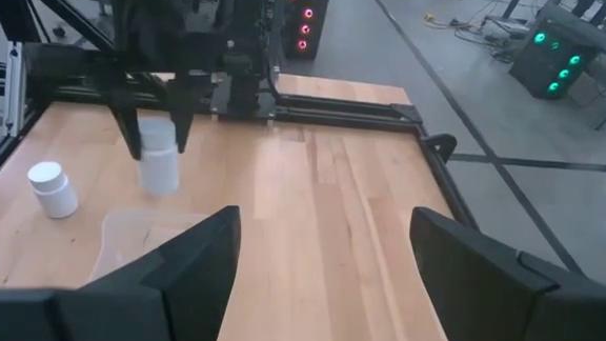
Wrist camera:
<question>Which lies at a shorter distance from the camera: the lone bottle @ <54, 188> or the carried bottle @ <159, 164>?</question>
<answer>the carried bottle</answer>
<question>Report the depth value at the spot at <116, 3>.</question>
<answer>270 mm</answer>
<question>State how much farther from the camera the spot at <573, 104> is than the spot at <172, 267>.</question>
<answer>3000 mm</answer>
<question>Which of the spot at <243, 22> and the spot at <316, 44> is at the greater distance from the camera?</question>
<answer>the spot at <316, 44></answer>
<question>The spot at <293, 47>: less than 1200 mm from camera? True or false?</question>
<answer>false</answer>
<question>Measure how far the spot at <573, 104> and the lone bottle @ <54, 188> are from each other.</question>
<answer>3852 mm</answer>
